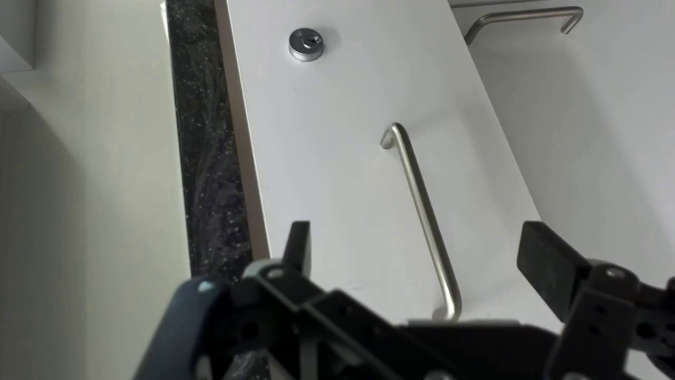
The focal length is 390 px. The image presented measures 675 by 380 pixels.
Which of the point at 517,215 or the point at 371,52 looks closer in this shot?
the point at 517,215

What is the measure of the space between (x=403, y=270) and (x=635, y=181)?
24.5 centimetres

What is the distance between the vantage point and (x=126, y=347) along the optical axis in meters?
0.741

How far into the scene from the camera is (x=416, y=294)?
7.98 inches

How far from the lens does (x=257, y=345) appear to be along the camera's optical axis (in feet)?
0.387

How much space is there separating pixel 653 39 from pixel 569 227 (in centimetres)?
25.0

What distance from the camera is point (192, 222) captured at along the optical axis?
9.79 inches

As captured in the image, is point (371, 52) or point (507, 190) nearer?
point (507, 190)

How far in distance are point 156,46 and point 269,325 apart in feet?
3.608

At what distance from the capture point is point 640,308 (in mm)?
110

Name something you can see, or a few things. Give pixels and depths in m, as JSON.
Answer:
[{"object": "lock", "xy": [306, 44], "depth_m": 0.247}, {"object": "handle", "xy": [425, 211], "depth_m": 0.186}]

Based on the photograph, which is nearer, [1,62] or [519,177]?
[519,177]

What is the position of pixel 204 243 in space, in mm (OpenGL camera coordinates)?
(-86, -33, -244)

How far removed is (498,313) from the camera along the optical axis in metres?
0.200

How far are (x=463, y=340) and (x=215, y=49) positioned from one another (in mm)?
287

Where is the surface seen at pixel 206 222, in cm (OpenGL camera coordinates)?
(-8.7, -2.0, -24.9)

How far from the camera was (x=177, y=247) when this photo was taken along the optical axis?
827 millimetres

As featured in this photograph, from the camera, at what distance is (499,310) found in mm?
200
